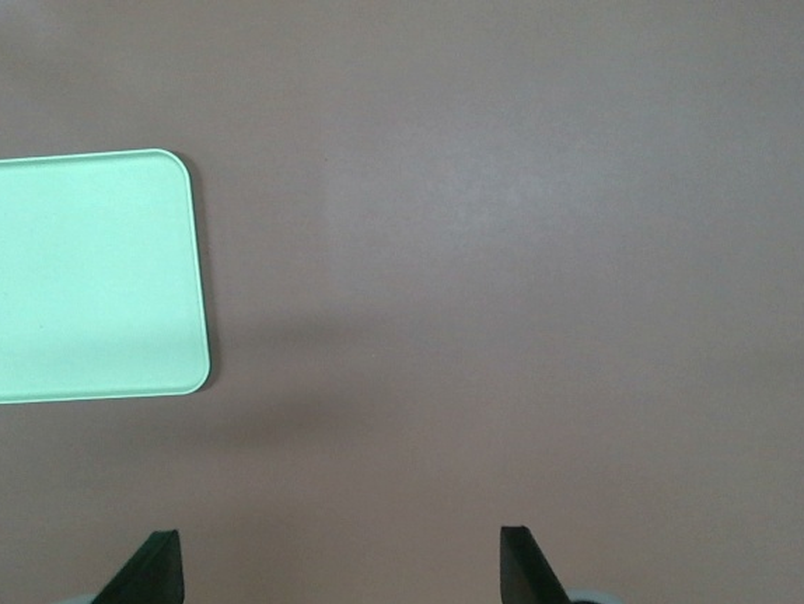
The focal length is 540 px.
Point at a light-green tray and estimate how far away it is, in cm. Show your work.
Pixel: (63, 293)
Endpoints: (55, 157), (68, 399)
Size in pixels = sqrt((68 - 55)^2 + (399 - 157)^2) = 242 px
True size ≈ 26.8 cm
Depth = focal length * true size / size in pixels = 540 * 26.8 / 242 = 59.8 cm
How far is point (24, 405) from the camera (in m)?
0.625
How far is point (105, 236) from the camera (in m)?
0.588
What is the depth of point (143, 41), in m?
0.557
